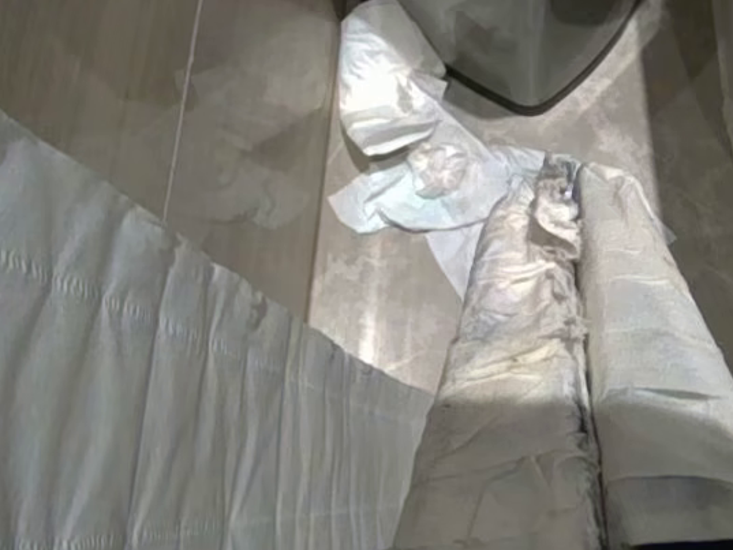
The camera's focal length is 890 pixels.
What's the distance to the surface at (115, 128) from the camera position?
Answer: 40.2 cm
What's the depth to the surface at (168, 449)?
Answer: 23.7 cm
Who's farther from the camera here, the surface at (55, 224) or the surface at (272, 127)?
Answer: the surface at (272, 127)
